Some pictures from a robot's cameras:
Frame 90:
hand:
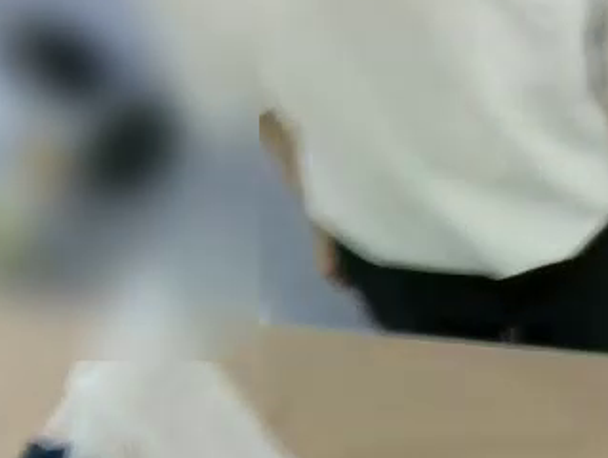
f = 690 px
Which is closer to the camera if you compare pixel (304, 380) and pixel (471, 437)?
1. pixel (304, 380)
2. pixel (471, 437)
2. pixel (471, 437)
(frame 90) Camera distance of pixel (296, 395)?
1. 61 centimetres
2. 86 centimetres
1. 61 centimetres
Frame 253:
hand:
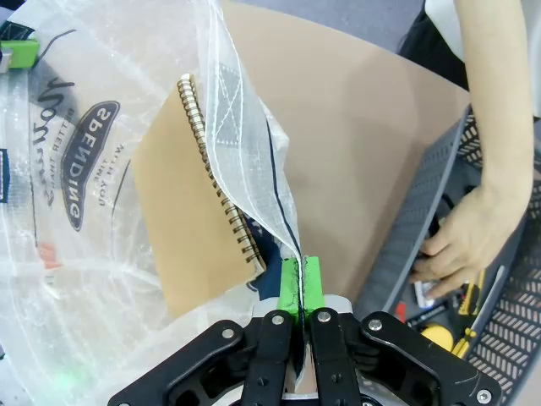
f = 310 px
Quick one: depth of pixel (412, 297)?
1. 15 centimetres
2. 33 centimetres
2. 33 centimetres
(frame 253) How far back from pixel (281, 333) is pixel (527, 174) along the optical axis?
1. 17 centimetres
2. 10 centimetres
2. 10 centimetres
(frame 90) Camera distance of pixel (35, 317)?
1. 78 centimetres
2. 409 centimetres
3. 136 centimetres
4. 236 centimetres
1. 78 centimetres
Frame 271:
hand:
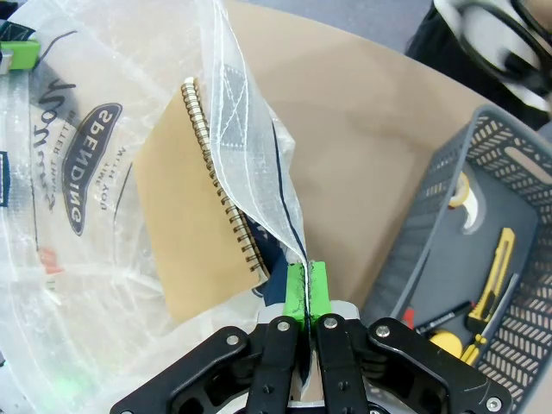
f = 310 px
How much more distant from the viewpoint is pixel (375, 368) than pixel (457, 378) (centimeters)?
2 centimetres
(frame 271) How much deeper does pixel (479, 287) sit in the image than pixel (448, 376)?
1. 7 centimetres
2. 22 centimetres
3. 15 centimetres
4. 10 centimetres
2. 22 centimetres
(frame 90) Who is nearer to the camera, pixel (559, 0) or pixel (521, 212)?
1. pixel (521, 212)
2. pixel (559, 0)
2. pixel (559, 0)
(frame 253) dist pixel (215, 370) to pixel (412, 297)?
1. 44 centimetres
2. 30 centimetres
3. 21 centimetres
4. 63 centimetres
2. 30 centimetres
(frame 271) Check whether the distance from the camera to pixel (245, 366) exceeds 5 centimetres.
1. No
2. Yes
2. Yes
